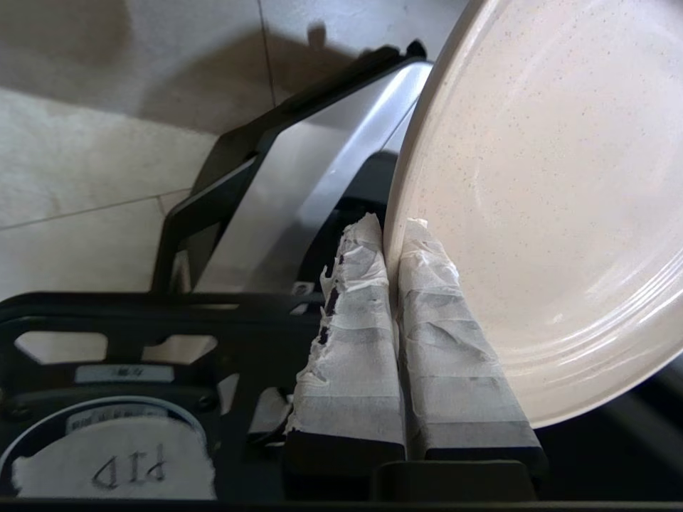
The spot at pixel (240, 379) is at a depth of 9.9 in.
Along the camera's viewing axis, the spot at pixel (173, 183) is 25.5 in out.
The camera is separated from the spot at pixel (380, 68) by 17.1 in.
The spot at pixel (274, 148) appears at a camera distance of 17.3 in.
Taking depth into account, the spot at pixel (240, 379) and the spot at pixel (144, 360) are 2.0 in apart.
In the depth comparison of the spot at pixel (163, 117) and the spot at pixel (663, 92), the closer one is the spot at pixel (663, 92).
